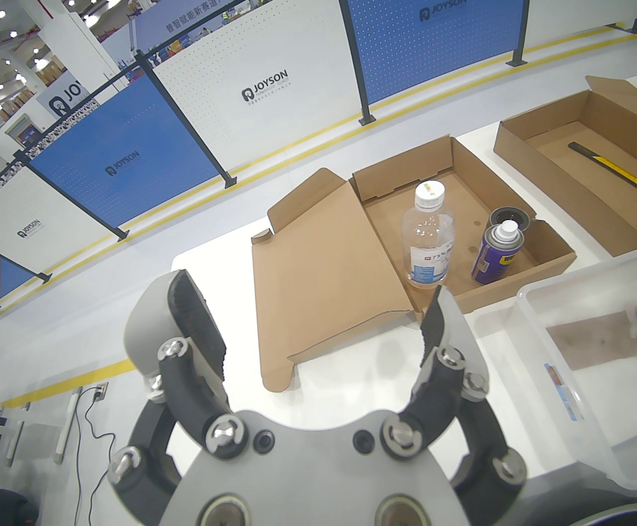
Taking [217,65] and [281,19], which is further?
[217,65]

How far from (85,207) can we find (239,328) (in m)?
3.058

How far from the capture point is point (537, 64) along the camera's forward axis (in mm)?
1825

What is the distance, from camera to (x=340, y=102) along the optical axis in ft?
6.890

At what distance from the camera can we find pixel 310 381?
37.6 cm

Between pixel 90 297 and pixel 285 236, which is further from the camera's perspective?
pixel 90 297

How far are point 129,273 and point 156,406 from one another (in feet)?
8.854

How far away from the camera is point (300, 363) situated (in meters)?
0.396

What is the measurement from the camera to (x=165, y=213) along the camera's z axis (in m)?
2.513

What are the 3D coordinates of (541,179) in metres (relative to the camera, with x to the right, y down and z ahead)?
(0.399, -0.167, 0.391)

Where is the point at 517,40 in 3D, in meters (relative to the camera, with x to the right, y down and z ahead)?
(1.785, -2.056, 1.825)

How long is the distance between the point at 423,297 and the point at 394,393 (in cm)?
15.4

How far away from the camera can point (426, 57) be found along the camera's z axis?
189.3cm

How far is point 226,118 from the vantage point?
79.98 inches

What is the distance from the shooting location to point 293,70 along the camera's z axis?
184.4 cm

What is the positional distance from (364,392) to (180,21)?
2.638m

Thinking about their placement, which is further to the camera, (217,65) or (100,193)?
(100,193)
